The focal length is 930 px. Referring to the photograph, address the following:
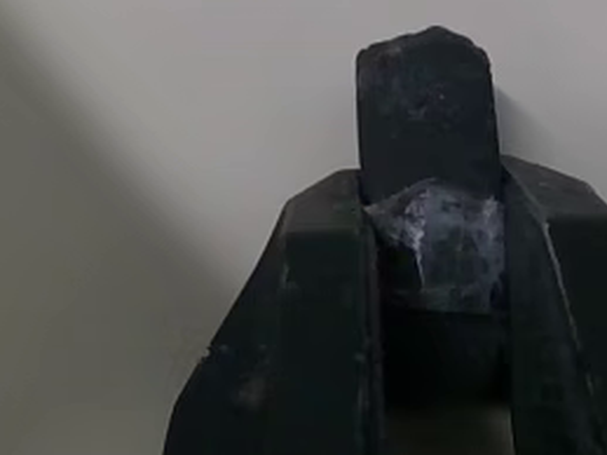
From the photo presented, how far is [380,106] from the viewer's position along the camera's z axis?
0.095 m

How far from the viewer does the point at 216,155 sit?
112mm

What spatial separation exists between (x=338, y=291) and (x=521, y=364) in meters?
0.018

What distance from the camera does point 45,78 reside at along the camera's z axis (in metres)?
0.119

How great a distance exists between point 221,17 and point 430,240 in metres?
0.050

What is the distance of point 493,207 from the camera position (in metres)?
0.086

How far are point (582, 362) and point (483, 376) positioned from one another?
0.77 inches

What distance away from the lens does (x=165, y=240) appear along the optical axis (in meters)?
0.108

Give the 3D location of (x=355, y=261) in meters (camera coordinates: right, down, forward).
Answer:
(0.004, 0.003, 0.075)

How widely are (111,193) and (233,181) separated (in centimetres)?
1.5

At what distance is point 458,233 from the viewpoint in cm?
8.5

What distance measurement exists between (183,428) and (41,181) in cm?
5.4

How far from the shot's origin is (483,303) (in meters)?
0.084

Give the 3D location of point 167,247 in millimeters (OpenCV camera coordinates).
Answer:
(-15, 2, 108)

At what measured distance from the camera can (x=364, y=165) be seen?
9.1 centimetres

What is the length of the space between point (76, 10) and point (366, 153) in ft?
0.172

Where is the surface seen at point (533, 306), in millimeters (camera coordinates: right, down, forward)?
(19, 6, 76)

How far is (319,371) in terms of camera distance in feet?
0.222
